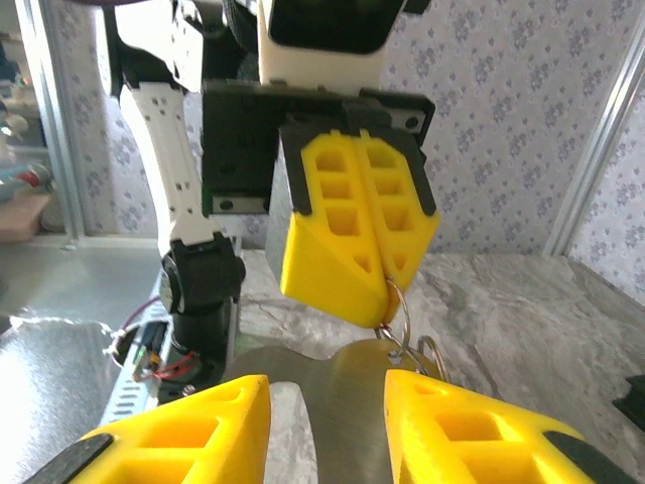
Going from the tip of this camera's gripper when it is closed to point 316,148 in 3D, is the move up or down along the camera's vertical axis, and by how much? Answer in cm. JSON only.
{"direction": "up", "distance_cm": 6.7}

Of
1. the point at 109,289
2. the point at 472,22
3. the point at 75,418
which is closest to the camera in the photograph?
the point at 75,418

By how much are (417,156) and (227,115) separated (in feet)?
0.234

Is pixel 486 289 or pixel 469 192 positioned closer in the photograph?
pixel 486 289

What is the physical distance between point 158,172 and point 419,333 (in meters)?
0.412

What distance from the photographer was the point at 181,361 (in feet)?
1.514

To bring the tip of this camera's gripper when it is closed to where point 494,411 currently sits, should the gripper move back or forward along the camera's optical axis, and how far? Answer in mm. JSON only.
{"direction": "back", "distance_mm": 23}

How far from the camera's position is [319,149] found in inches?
5.17

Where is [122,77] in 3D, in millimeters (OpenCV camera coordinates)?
(-221, -181, 428)

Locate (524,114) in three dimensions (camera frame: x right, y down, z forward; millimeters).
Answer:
(397, -253, 773)

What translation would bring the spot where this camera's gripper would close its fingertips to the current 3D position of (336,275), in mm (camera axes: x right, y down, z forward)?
(3, -26, 24)

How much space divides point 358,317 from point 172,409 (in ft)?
0.202

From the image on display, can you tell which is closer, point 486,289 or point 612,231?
point 486,289

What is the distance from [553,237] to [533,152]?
22.7 cm

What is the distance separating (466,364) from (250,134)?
484mm

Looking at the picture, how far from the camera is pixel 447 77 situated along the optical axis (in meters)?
0.716

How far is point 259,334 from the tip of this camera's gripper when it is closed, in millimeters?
465

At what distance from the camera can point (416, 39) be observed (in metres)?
0.680

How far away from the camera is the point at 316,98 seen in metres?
0.150

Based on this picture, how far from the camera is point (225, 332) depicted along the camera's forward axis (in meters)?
0.508

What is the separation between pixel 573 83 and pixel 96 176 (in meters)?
0.919

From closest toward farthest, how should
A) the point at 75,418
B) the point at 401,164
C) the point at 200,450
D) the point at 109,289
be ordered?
the point at 200,450
the point at 401,164
the point at 75,418
the point at 109,289

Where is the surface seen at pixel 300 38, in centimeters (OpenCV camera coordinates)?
(-0.8, -7.2, 13.8)

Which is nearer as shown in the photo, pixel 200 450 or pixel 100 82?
pixel 200 450

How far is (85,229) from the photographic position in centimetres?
72.6

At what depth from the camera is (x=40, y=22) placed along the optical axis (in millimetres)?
568

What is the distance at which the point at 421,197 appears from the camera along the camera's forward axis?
0.134m
